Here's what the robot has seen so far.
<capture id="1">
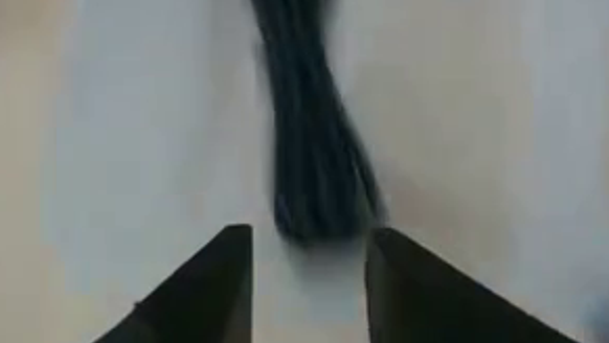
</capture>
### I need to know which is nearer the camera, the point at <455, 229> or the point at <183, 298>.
The point at <183, 298>

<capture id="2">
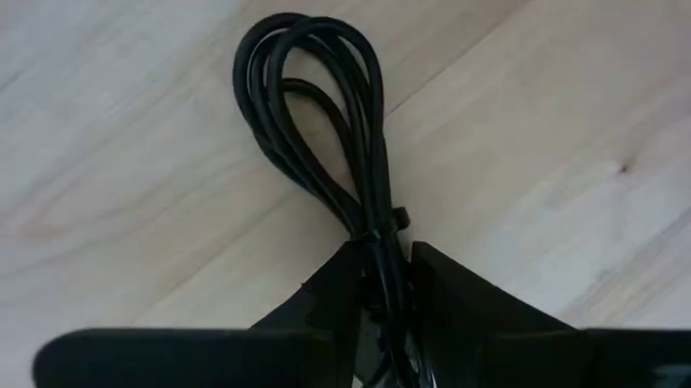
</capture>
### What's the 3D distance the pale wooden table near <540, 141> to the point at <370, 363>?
8.3 centimeters

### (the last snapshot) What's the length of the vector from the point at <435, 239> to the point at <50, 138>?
10.4 centimeters

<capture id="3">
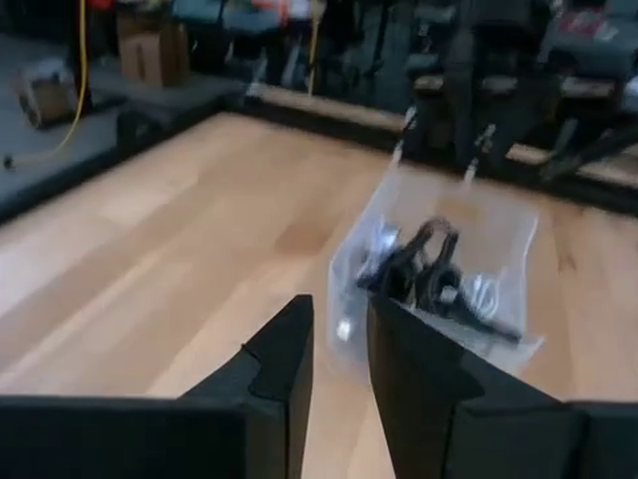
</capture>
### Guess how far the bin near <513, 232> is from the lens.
43.0 centimeters

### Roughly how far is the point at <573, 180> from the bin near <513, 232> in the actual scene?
34.2 centimeters

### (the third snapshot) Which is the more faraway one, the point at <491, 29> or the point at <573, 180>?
The point at <573, 180>

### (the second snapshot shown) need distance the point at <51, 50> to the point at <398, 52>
8.1 centimeters

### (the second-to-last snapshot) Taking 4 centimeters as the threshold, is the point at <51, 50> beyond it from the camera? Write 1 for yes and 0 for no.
1

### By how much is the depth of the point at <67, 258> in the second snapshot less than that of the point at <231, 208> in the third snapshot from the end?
16.3 centimeters

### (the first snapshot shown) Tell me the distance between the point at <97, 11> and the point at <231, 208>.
9.7 centimeters

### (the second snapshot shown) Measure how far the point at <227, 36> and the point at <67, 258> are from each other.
7.1 centimeters

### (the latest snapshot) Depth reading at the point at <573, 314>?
43.6 centimeters

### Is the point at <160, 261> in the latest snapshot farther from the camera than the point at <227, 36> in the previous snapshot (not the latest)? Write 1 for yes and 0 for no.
1

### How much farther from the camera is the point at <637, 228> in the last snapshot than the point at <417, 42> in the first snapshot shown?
37.4 centimeters

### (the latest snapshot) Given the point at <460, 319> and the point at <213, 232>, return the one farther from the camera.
The point at <213, 232>

